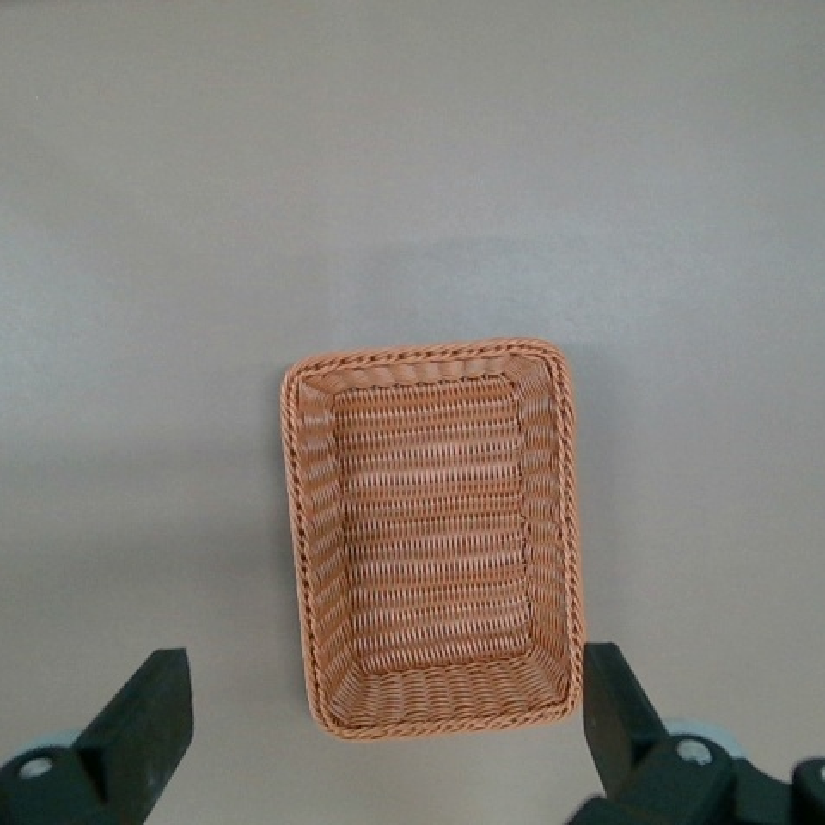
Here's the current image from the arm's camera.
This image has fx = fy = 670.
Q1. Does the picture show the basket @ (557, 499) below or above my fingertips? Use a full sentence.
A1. The basket @ (557, 499) appears above the fingertips in the picture.

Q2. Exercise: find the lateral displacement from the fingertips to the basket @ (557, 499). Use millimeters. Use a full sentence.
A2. Lining my fingers up with the basket @ (557, 499) takes a sideways move of 122 mm to the right.

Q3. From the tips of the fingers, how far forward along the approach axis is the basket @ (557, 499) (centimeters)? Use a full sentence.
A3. The remaining forward travel before the fingers are even with the basket @ (557, 499) is 40.1 cm.

